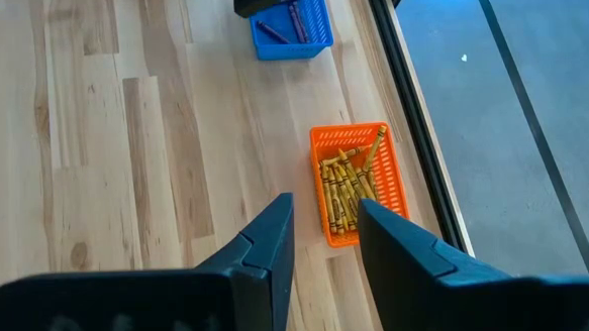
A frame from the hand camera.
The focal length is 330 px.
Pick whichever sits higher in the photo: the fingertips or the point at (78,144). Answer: the point at (78,144)
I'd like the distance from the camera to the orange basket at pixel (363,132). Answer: 44.9 cm
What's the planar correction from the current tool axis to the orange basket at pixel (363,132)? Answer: 7.3 cm right, 7.4 cm down
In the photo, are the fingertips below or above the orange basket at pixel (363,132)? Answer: below
